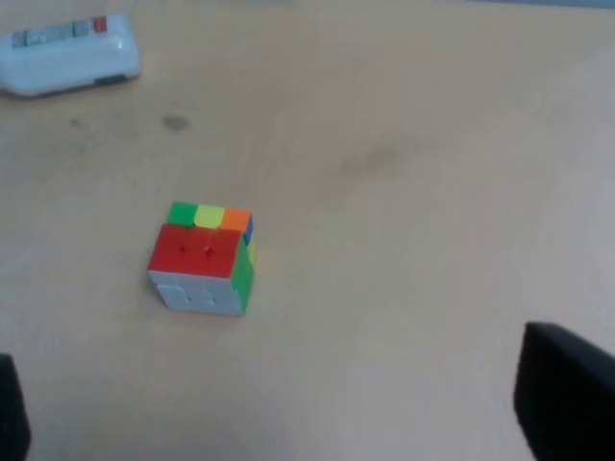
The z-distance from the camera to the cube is 37.2 cm.
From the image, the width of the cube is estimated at 7.0 cm.
